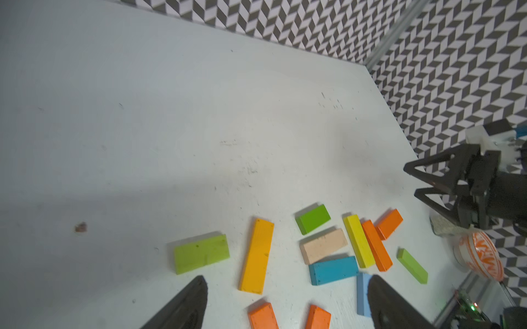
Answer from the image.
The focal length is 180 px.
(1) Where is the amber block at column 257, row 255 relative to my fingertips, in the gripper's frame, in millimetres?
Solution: Left by 28 millimetres, down by 121 millimetres, forward by 117 millimetres
